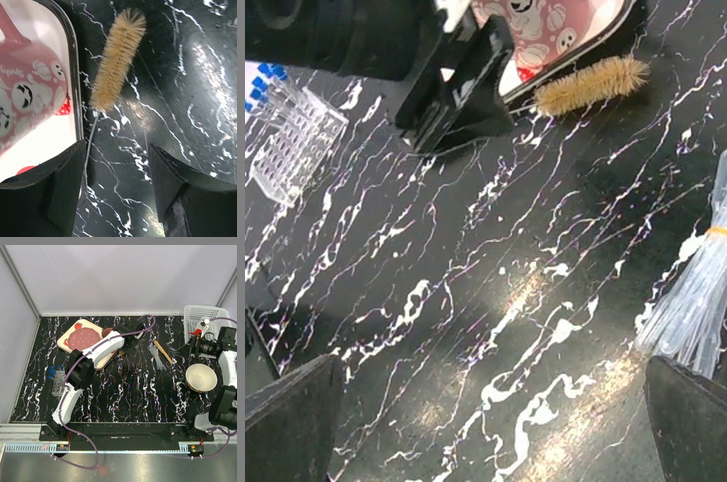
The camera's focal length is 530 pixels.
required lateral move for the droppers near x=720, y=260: Right
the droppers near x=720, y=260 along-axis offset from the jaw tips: 133 millimetres
